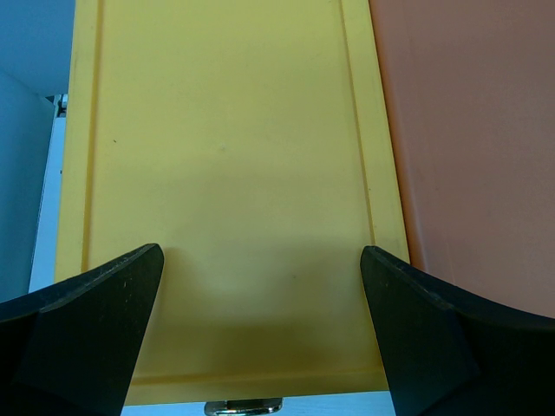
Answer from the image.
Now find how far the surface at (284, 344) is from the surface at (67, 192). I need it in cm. 12.6 centimeters
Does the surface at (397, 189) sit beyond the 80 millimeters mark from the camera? yes
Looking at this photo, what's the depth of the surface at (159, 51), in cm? 18.0 centimeters
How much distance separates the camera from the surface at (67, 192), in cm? 16.4 centimeters
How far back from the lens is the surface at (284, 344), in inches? 5.6 inches
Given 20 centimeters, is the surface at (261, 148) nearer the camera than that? yes
